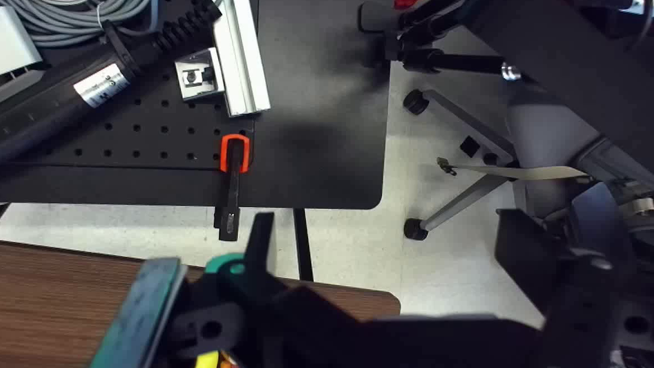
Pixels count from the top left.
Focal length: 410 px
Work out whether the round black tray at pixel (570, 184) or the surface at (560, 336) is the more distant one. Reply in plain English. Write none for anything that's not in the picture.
none

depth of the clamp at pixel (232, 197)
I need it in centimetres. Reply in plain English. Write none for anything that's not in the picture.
The camera sees the clamp at pixel (232, 197) at a depth of 39.6 cm.

